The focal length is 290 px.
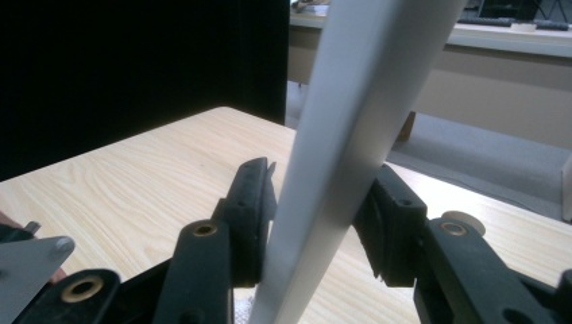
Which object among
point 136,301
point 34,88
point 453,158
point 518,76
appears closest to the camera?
point 136,301

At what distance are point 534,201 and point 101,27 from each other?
1.98 meters

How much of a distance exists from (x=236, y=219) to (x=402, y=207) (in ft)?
0.13

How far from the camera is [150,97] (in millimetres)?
1030

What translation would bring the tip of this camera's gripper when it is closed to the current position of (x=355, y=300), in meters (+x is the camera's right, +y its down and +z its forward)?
(0.057, 0.124, 0.164)

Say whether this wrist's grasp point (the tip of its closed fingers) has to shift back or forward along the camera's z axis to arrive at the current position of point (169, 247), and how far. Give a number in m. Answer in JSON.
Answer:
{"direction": "forward", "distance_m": 0.216}

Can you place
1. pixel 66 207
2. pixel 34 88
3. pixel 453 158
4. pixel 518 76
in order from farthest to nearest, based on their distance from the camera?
pixel 453 158, pixel 518 76, pixel 34 88, pixel 66 207

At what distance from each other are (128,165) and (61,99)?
0.57 meters

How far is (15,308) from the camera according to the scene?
0.376 feet

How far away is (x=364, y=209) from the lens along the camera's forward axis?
88mm

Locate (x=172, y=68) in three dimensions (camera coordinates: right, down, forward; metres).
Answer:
(-0.409, -0.339, 1.054)

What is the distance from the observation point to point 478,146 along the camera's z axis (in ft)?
6.42

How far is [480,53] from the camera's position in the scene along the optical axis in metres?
1.27

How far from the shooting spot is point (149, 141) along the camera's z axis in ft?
1.78

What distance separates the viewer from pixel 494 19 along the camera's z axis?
1.47 metres

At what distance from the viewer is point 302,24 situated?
5.544 feet

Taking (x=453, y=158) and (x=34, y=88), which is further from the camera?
(x=453, y=158)

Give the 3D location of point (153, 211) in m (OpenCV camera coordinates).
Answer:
(-0.172, 0.064, 0.380)

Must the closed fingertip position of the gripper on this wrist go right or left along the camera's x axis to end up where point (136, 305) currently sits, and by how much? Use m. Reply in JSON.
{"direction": "left", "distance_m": 0.040}

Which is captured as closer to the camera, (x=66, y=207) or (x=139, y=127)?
(x=66, y=207)

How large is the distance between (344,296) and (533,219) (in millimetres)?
289

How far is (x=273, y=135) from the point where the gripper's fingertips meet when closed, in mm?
464

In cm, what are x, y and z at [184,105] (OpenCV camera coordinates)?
(-39.7, -22.0, 114.8)

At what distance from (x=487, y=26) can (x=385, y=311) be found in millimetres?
1564

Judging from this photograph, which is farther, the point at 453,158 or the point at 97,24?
the point at 453,158

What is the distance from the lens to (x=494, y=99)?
132.1 centimetres

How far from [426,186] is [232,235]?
428 millimetres
